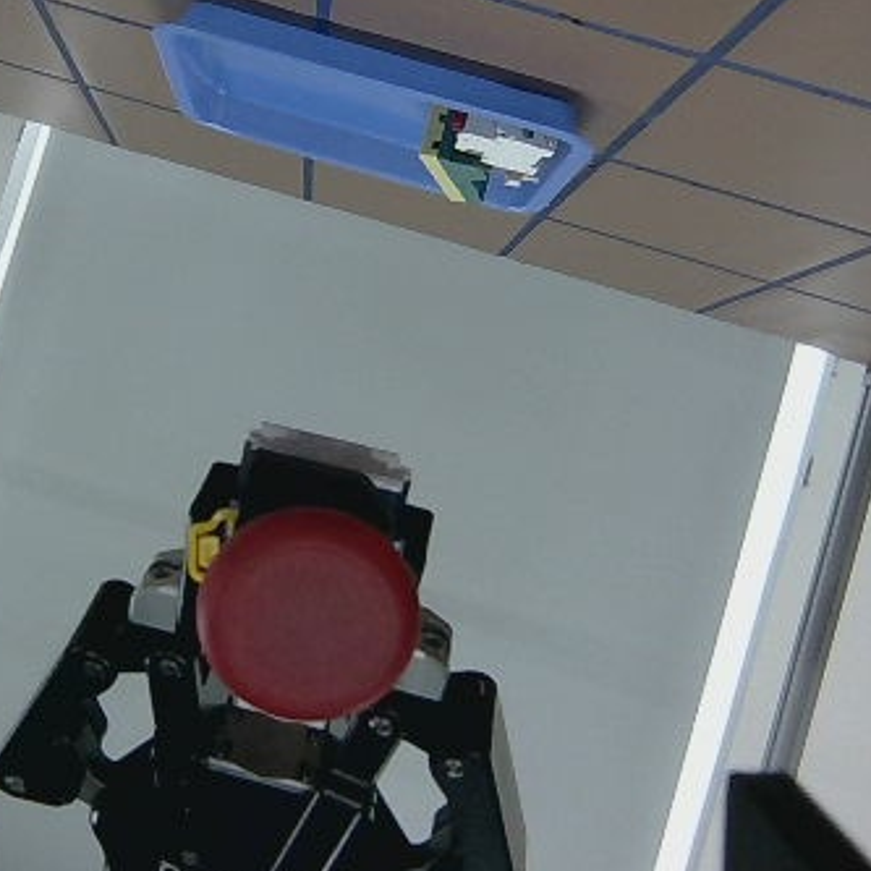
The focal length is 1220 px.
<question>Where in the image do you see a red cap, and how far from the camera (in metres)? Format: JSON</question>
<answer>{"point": [307, 613], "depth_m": 0.22}</answer>
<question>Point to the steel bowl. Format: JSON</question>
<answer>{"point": null}</answer>
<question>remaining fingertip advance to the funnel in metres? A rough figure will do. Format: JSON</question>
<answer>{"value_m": null}</answer>
